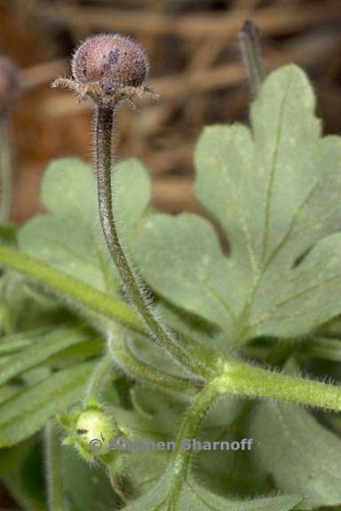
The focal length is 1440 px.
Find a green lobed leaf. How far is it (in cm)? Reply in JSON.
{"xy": [80, 218], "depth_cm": 15.3}
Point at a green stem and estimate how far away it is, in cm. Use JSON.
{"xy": [116, 244], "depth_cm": 12.0}
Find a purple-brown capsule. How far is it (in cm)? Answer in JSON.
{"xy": [108, 70], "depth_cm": 11.3}
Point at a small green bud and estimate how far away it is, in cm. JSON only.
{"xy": [91, 430], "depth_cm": 11.9}
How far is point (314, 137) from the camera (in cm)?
13.8
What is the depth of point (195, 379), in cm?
13.2
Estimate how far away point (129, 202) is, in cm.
15.0
